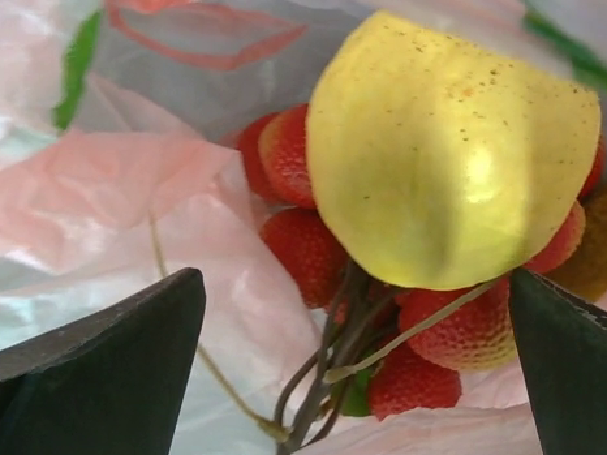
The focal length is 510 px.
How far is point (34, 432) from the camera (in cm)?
7.2
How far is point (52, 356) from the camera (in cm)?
8.2
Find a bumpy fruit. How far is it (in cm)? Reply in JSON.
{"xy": [474, 339], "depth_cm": 16.0}
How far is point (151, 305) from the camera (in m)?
0.111
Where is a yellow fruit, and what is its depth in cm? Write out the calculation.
Pixel: (451, 153)
Edges: (394, 283), (483, 47)
Span in the image = sqrt((483 - 394)^2 + (283 - 47)^2) = 252 px
Physical span: about 6.4 cm
Depth = focal length * physical span / span in the image = 510 * 6.4 / 252 = 13.0 cm
